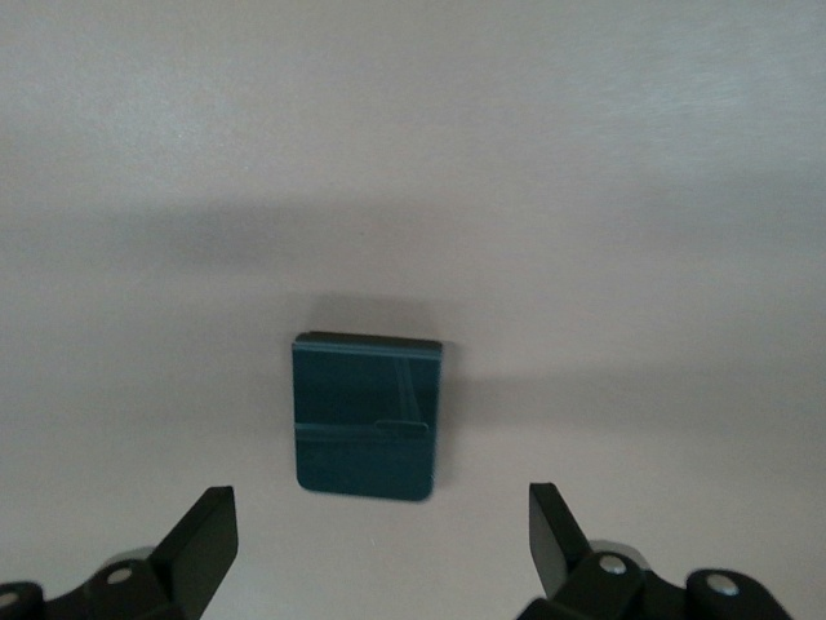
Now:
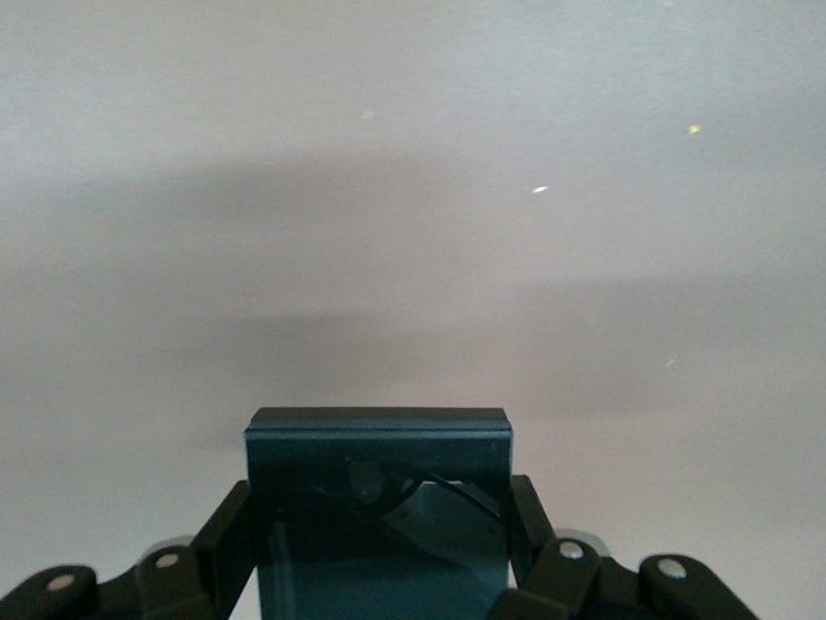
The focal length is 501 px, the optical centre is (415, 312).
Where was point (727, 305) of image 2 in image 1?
out of view
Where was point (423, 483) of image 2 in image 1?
moved
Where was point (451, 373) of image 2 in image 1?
out of view
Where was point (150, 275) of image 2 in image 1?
[619, 217]
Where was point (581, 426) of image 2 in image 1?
out of view
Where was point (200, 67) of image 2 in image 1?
out of view
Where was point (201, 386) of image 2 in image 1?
[634, 372]
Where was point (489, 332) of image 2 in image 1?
out of view
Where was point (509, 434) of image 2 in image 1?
moved
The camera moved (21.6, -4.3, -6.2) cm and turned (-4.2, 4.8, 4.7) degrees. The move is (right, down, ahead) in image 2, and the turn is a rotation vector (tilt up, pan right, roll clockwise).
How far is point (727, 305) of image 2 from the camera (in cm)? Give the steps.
Match in image 1: out of view, so can't triangulate
Estimated depth ≈ 29.0 cm
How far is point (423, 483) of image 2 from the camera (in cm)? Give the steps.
Match in image 1: it moved, so can't triangulate
Estimated depth ≈ 13.1 cm
